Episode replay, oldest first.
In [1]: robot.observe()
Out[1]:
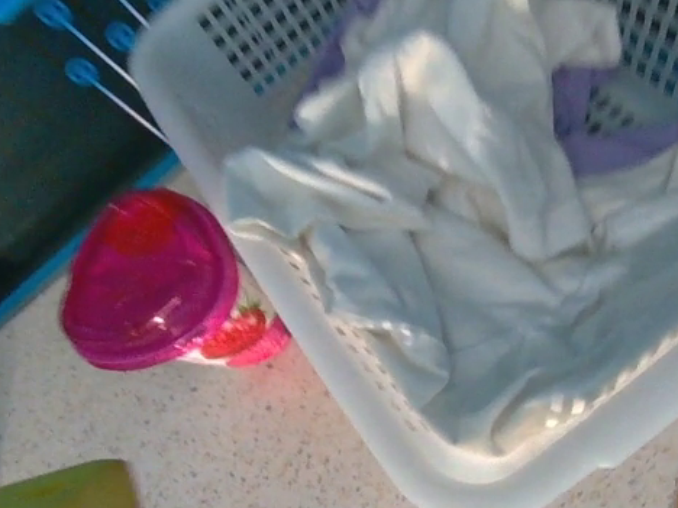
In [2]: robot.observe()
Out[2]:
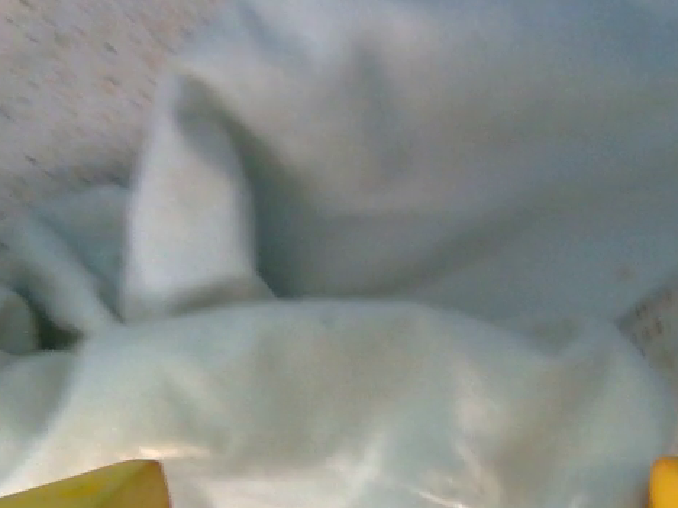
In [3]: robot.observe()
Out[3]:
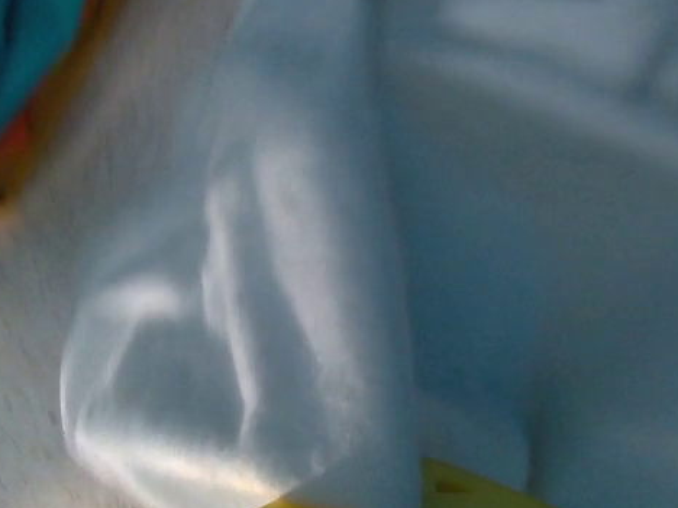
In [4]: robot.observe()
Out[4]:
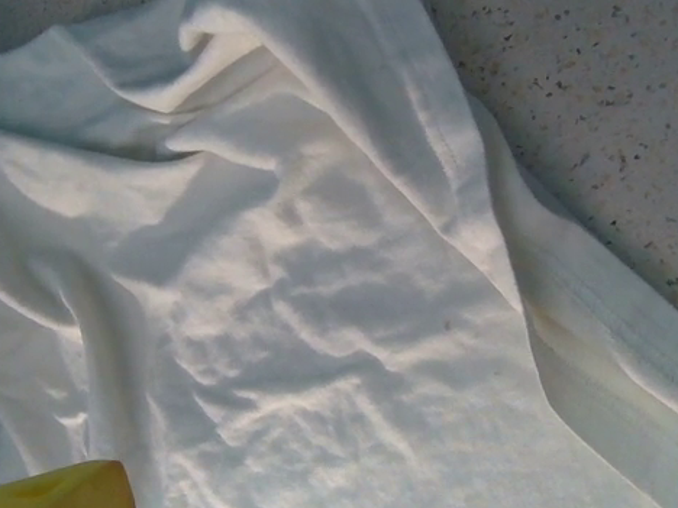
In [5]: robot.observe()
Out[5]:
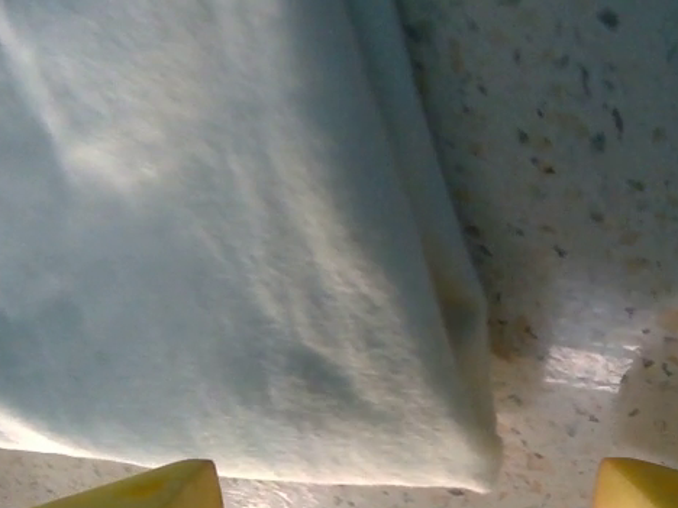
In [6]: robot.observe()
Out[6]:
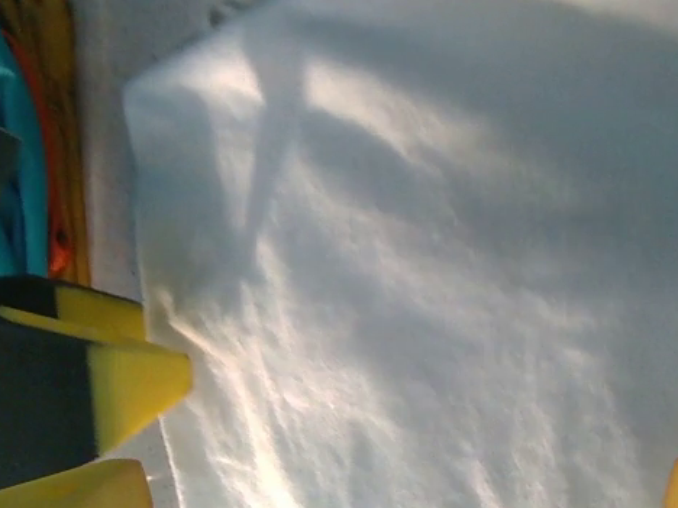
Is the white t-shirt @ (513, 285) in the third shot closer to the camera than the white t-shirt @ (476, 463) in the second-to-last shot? no
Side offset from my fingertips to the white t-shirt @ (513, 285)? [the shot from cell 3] right 37 millimetres
